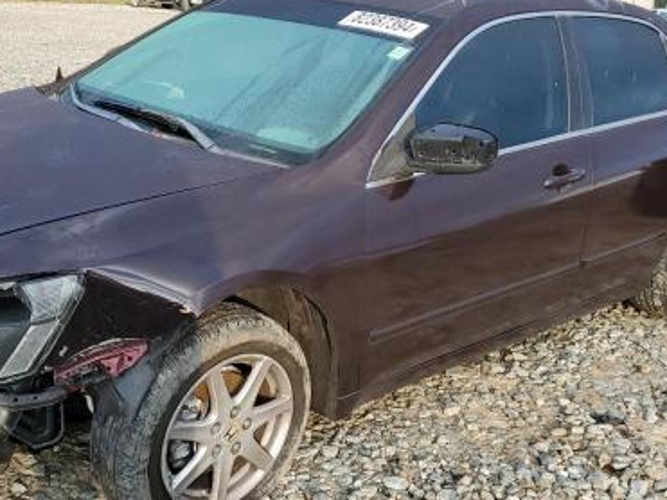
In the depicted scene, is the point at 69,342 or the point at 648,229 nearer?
the point at 69,342

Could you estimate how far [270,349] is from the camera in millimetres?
3057

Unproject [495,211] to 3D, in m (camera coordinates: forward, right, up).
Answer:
(3.76, 0.62, 0.15)

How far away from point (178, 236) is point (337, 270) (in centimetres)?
60

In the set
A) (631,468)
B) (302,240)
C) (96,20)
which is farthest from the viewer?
(96,20)

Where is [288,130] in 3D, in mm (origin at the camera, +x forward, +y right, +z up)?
(3426, -159, 422)

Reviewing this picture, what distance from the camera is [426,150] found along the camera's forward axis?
10.9ft

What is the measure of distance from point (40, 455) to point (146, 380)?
89cm

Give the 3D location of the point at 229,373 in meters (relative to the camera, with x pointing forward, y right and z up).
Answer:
(3.10, -0.33, -0.39)

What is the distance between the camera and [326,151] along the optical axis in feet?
10.8

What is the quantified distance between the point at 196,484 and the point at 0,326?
0.94 m

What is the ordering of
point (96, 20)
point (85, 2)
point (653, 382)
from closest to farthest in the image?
point (653, 382), point (96, 20), point (85, 2)

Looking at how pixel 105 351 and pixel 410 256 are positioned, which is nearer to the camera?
pixel 105 351

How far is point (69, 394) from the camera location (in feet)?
8.81

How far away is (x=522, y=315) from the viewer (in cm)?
415

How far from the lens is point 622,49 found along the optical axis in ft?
15.3

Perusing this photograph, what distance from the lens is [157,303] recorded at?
2.73 meters

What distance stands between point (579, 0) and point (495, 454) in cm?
213

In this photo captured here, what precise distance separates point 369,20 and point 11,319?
1946 mm

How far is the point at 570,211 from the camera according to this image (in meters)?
4.16

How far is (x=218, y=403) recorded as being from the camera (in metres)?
3.02

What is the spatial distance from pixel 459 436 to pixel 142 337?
64.8 inches

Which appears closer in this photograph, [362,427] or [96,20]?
[362,427]
